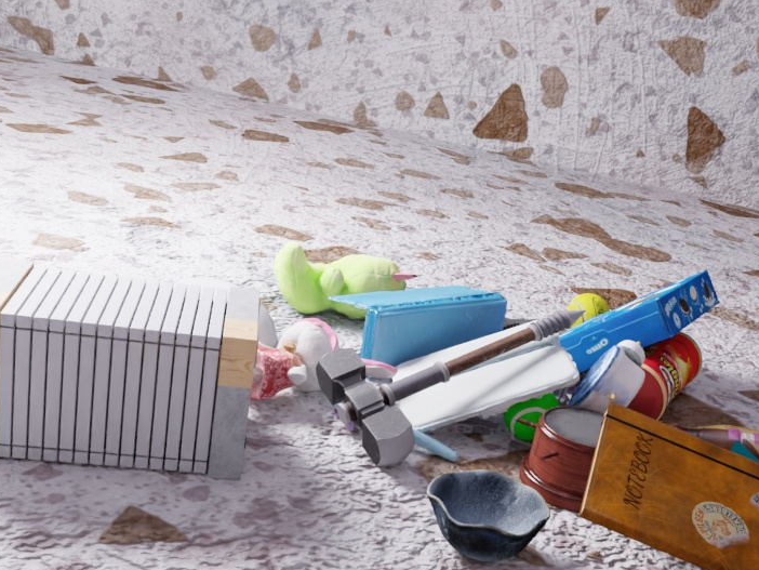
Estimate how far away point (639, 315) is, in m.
1.33
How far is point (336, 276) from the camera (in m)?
1.35
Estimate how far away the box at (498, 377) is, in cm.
115.6
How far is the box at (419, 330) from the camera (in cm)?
131.2
